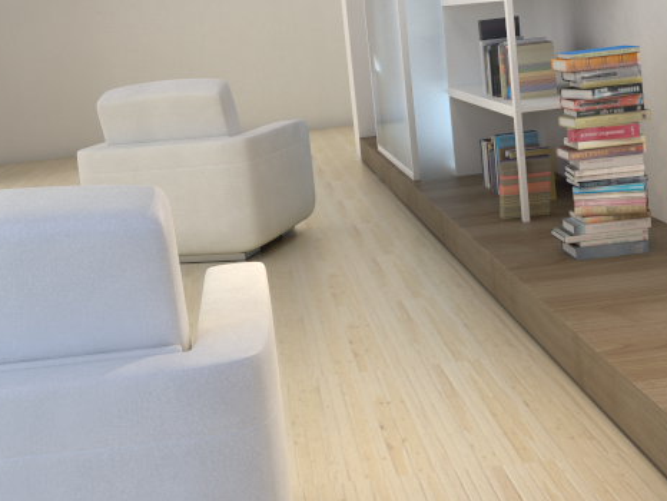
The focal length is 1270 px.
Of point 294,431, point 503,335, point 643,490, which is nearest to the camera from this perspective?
point 643,490

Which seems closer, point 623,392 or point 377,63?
point 623,392

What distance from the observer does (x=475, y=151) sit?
6.72 m

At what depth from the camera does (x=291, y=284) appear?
5.25 metres

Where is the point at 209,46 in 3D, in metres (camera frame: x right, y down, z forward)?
(-1.19, -1.96, 12.08)

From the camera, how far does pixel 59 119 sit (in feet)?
39.7

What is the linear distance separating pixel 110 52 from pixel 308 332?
8166 millimetres

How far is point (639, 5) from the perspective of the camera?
4886mm

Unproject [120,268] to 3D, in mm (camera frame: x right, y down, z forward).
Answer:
(-336, 28, 1988)

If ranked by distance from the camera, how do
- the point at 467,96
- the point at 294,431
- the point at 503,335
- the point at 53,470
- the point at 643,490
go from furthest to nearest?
the point at 467,96
the point at 503,335
the point at 294,431
the point at 643,490
the point at 53,470

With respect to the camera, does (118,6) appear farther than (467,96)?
Yes

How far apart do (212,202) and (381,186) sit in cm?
227

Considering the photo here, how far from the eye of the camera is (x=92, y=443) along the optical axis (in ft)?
6.38

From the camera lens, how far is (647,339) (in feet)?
11.0

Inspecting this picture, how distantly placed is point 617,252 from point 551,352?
0.72 m

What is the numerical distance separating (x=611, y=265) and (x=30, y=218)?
267cm

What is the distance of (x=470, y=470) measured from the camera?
3.00m

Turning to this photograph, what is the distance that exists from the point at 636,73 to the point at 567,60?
23 cm

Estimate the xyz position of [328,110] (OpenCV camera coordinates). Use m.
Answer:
(-0.05, -1.35, 12.28)

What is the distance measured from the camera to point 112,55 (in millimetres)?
12023

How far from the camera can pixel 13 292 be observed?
6.53ft

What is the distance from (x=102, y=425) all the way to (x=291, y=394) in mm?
1799
